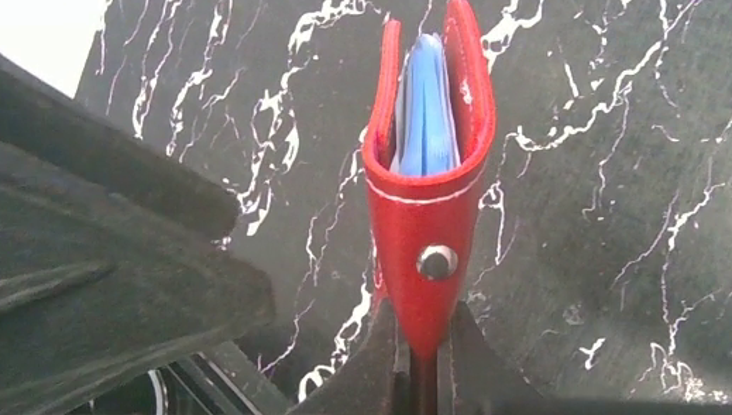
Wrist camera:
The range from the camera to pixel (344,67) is 37.7 cm.
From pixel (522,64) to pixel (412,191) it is 23.4 cm.
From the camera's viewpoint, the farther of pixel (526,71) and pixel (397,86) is pixel (526,71).
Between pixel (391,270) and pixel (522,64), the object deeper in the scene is pixel (522,64).
